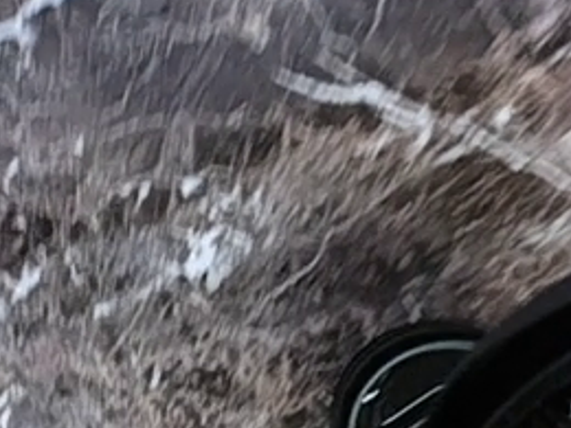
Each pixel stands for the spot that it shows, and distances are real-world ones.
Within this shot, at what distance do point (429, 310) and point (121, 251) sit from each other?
0.484ft

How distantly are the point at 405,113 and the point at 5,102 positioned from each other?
0.204 metres

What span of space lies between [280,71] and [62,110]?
0.368ft

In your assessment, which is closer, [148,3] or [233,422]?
[233,422]

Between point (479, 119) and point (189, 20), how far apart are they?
0.153 meters

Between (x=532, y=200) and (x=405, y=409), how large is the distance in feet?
0.427

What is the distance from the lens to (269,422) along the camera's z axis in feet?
1.132

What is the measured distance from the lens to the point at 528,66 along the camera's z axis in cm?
35.9

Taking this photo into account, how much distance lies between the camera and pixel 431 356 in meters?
0.279

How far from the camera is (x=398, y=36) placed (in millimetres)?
364

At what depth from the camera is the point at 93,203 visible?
36.2cm

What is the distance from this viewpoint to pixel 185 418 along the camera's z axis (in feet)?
1.139

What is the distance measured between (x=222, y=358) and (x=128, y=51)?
0.514 ft

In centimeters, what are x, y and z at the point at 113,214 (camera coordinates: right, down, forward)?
(-8.4, 0.1, 36.1)

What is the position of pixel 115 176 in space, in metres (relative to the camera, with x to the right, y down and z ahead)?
(-0.083, -0.017, 0.363)

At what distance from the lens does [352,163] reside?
14.08 inches

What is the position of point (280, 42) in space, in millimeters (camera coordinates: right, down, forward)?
(-3, -84, 367)

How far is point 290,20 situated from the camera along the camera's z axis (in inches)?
14.49

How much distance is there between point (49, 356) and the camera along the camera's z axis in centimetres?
35.4
